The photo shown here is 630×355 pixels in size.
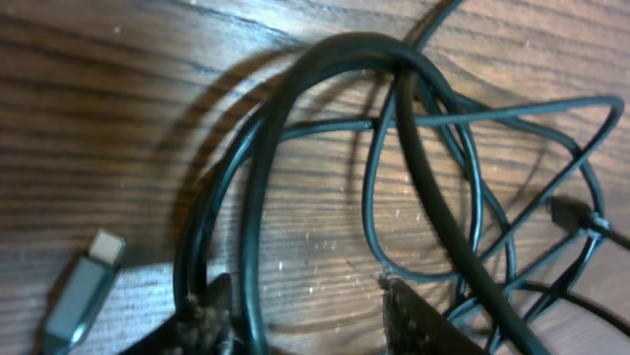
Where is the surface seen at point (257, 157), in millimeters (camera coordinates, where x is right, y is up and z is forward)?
(-17, 6, 92)

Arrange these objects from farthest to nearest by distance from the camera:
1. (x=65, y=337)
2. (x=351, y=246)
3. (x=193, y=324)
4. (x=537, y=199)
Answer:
(x=537, y=199) > (x=351, y=246) > (x=65, y=337) > (x=193, y=324)

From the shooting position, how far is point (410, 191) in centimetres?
13.6

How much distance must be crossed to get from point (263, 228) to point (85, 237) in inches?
2.01

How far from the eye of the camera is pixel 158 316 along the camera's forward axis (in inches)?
4.09

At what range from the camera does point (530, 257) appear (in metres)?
0.199

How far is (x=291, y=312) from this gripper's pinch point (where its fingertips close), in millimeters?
40

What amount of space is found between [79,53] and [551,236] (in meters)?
0.251

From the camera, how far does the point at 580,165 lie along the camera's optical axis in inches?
6.56

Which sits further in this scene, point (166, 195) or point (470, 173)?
point (470, 173)

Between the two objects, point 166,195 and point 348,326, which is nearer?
point 166,195

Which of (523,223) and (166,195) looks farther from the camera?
(523,223)

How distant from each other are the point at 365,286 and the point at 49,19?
0.449 ft

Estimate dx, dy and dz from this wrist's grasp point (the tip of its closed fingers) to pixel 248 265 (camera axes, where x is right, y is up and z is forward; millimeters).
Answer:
(-20, 7, 3)

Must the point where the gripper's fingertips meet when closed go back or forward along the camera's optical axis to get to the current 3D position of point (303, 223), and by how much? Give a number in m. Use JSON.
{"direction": "forward", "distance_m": 0.022}

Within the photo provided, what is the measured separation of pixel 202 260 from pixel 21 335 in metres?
0.053

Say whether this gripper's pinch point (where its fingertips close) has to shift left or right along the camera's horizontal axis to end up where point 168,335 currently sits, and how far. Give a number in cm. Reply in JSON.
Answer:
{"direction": "left", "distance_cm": 2.7}

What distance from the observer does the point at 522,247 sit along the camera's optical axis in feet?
0.625

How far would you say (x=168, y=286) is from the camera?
0.102m

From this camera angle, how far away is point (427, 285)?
162 millimetres

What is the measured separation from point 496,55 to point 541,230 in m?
0.121

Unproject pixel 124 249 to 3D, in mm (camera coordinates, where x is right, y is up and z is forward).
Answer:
(-56, -21, 93)

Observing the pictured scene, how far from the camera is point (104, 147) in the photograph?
8.2cm

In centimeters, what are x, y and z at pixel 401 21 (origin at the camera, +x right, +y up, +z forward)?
(2.9, 5.3, 10.8)

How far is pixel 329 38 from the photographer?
9.6 centimetres

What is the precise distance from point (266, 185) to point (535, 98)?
13.8 centimetres

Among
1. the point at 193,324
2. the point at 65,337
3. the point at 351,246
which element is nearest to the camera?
the point at 193,324
